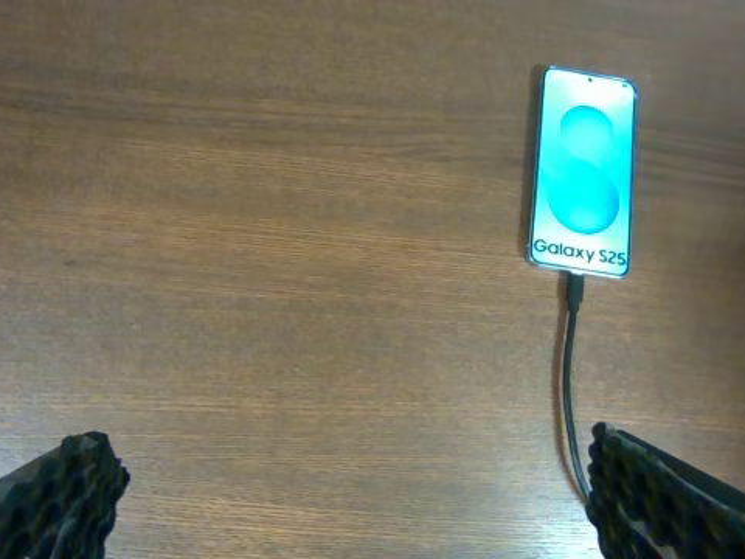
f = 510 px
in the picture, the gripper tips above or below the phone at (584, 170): below
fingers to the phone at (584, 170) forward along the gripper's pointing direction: 27 centimetres
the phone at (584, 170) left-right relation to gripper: right
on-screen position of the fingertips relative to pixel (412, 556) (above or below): above
